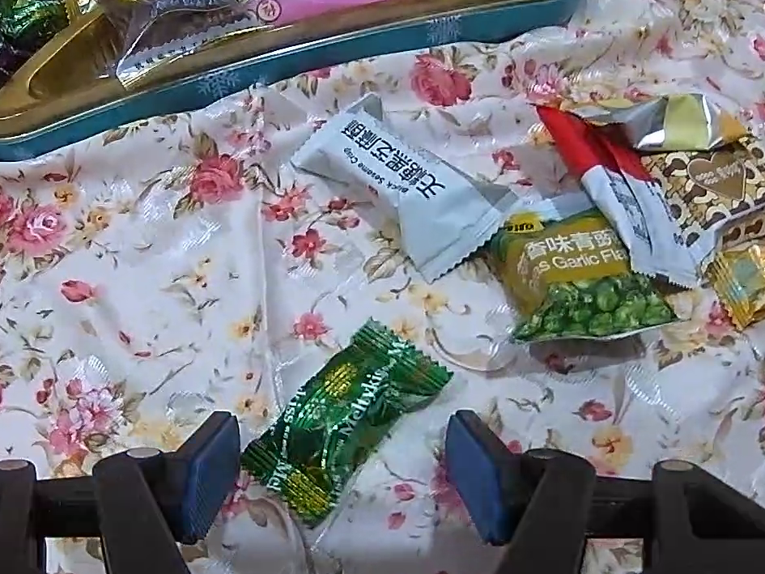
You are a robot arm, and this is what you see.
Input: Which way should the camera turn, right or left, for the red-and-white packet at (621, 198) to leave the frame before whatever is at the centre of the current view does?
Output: Left
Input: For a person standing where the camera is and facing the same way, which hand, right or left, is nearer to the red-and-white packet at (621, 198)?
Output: Right
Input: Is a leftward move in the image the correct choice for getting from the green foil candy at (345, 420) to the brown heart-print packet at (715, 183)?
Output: No
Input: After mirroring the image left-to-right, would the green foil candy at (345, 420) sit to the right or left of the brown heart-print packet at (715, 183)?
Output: Right
